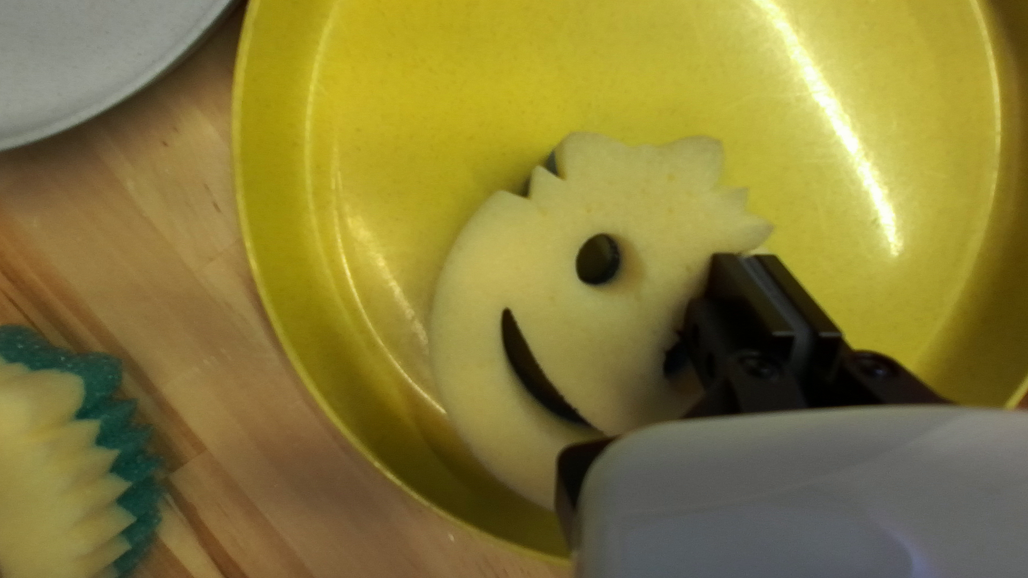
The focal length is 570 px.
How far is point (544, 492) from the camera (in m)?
0.158
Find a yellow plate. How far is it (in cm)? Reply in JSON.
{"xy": [451, 85], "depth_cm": 17.6}
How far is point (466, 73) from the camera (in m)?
0.176
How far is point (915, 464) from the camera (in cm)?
7.1
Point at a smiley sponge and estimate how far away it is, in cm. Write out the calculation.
Location: (568, 333)
Edges: (448, 414), (734, 188)
Size in pixels = √((734 − 448)² + (414 − 188)²) = 365 px
Physical size ≈ 9.8 cm
Depth = focal length × physical size ÷ size in pixels = 570 × 9.8 ÷ 365 = 15.3 cm
